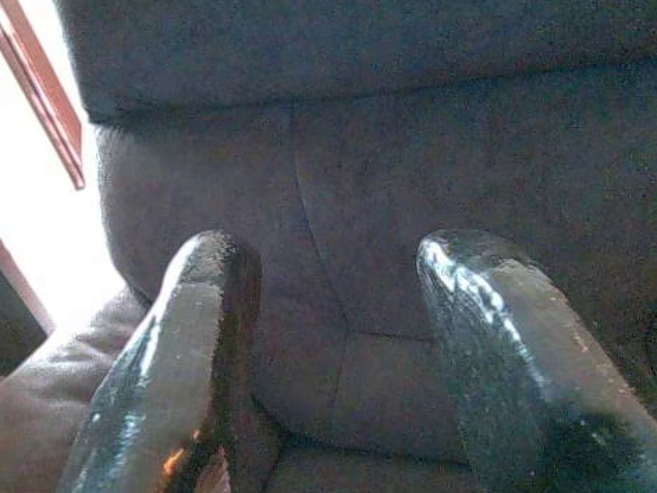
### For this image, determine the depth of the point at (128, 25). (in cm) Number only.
43.5

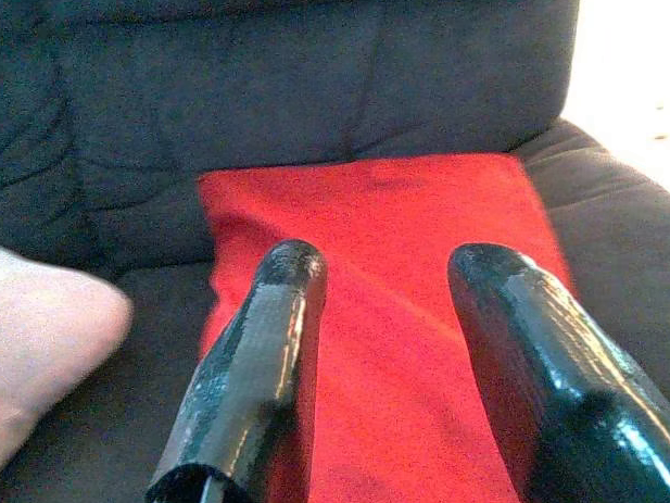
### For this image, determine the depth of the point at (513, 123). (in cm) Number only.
55.5

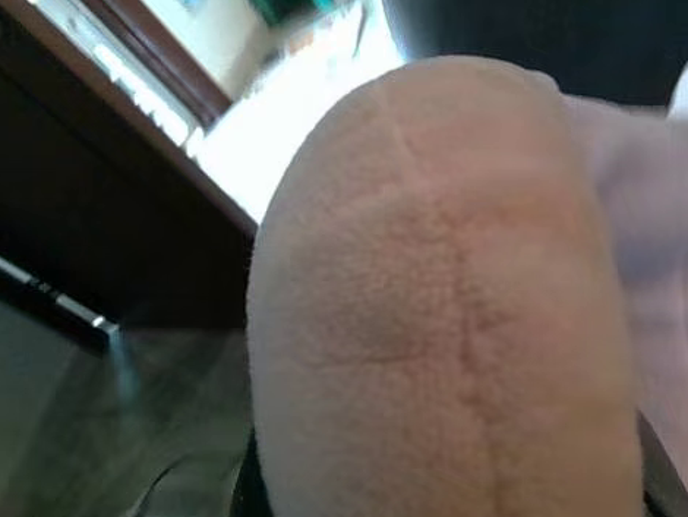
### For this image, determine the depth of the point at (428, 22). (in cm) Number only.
45.1

